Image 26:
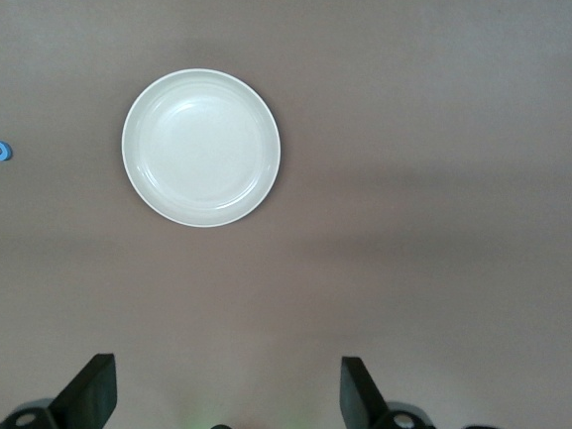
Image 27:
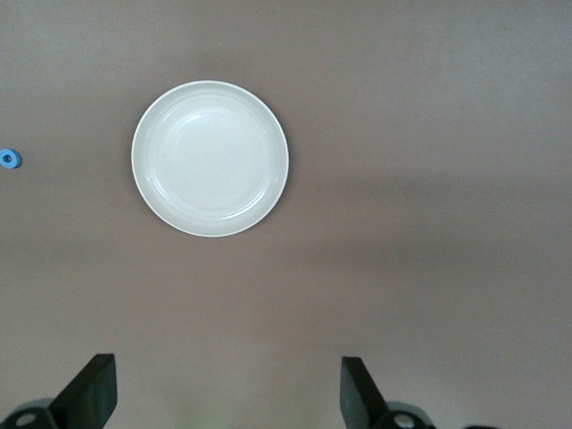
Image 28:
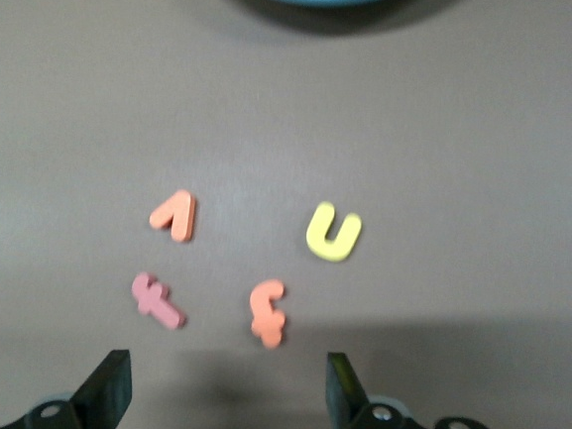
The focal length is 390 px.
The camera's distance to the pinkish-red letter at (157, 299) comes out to 20.2 centimeters.
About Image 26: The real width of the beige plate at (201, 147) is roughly 20.0 centimeters.
